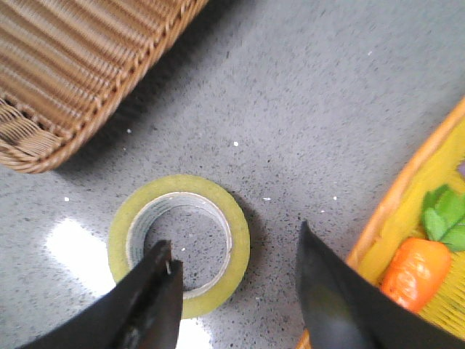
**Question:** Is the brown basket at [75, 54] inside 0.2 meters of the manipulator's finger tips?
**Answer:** nope

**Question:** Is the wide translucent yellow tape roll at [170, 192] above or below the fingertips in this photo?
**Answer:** above

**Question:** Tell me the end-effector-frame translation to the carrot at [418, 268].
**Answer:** right 0.143 meters, down 0.103 meters, forward 0.139 meters

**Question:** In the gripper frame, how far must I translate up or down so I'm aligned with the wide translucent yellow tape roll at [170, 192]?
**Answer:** down 0.050 meters

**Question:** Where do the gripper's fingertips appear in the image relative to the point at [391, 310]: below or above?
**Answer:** above

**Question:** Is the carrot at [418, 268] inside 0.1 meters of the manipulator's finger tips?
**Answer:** nope

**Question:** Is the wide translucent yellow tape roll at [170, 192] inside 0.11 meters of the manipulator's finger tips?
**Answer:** nope

